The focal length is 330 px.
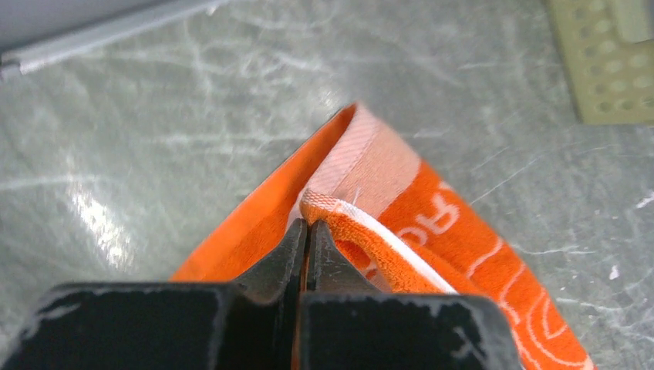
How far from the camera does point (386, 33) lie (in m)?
0.23

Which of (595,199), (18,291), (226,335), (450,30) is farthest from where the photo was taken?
(595,199)

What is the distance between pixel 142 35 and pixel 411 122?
0.582ft

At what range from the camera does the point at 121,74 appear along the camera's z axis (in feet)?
0.61

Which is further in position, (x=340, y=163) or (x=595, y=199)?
(x=595, y=199)

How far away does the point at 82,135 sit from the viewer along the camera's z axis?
0.598ft

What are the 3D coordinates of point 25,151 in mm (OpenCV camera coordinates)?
(-161, -19, 176)

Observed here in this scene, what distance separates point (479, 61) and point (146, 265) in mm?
268

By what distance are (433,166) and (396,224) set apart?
5.7 cm

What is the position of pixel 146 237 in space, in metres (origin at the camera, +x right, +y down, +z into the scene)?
(-0.106, 0.030, 0.195)

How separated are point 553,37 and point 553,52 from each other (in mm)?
12

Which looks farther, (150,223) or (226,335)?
(150,223)

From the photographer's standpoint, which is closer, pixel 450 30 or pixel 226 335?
pixel 226 335

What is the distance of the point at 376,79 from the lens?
227 millimetres

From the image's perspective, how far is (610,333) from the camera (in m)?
0.31

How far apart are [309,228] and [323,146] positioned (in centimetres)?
9.1

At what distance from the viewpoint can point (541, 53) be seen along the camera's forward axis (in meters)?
0.26

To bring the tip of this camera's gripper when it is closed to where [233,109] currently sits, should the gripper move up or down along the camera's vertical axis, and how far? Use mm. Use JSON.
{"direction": "up", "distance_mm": 65}

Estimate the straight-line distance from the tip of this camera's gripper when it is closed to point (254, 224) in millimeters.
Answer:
65

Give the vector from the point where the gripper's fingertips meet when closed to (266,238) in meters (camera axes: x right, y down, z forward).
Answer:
(-0.030, 0.014, 0.054)

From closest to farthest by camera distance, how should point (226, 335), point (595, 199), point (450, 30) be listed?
point (226, 335) < point (450, 30) < point (595, 199)

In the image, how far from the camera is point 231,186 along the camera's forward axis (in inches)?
8.11

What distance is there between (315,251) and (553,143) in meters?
0.26

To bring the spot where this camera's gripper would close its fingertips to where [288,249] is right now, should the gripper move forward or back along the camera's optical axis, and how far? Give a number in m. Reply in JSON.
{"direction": "back", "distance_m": 0.045}

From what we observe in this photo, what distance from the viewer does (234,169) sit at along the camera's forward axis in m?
0.21

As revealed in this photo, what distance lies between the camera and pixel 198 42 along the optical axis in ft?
0.64

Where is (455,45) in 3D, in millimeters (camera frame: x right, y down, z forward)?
(95, -104, 243)
